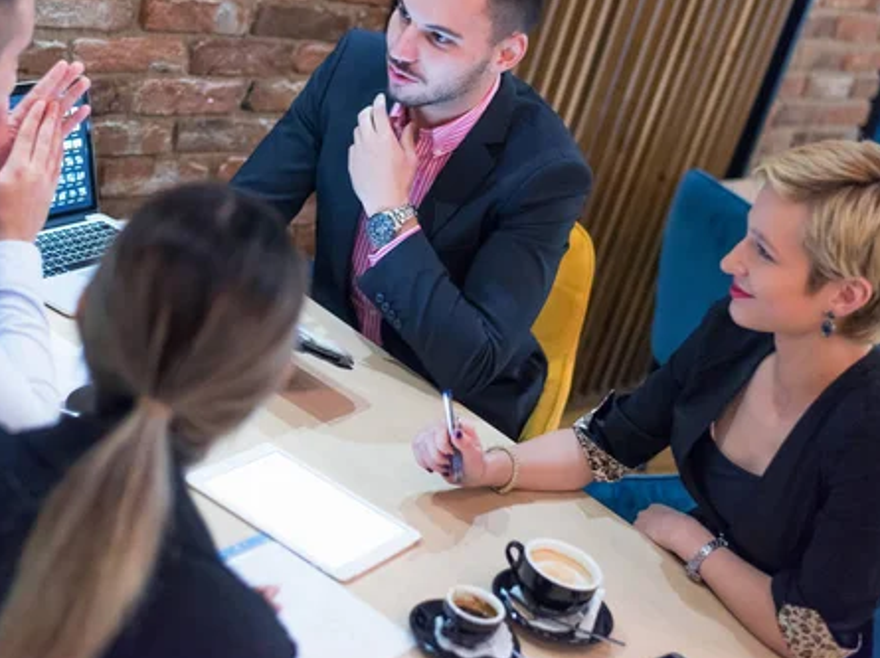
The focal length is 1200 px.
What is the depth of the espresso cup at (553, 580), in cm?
140.3
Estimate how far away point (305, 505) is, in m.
1.47
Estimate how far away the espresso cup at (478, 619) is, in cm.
130.0
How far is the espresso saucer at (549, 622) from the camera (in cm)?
139.1
